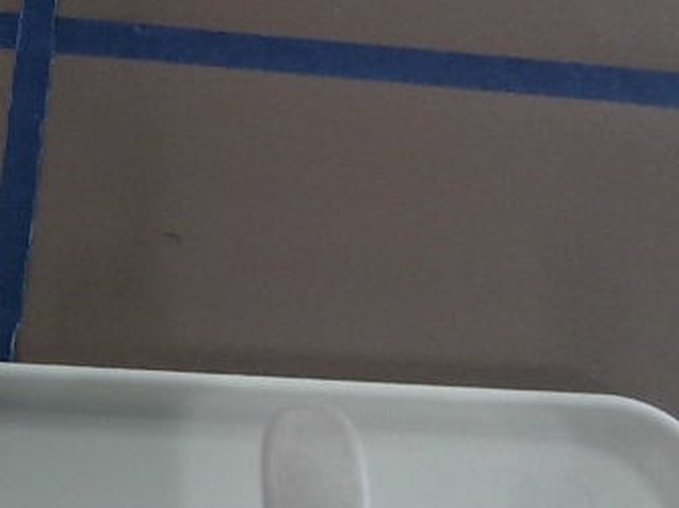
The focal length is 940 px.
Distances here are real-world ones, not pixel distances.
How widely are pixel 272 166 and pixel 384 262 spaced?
0.04 meters

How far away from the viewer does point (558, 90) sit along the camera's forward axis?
25.8 cm

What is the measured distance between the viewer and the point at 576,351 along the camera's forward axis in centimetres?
24.6

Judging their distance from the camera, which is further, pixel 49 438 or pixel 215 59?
pixel 215 59

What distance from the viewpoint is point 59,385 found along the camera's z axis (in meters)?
0.22

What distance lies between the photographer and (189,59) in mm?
246

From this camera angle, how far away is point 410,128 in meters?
0.25

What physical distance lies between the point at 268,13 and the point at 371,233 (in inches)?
2.56

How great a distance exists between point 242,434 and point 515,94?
115mm

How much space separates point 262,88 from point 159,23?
0.106ft

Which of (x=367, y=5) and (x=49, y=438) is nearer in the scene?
(x=49, y=438)

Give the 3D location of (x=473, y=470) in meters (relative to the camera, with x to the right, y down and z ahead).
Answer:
(0.033, 0.053, 0.235)

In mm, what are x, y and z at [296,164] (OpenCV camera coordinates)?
(-11, -23, 245)

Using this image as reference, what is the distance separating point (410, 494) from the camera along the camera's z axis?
0.23m

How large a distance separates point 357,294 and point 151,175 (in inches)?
2.41

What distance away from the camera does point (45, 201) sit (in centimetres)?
23.5

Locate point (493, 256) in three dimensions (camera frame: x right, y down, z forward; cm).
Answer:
(4.0, 0.1, 24.8)

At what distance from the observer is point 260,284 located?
23.9 centimetres

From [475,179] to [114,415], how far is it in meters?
0.11

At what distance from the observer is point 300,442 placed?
0.528 ft
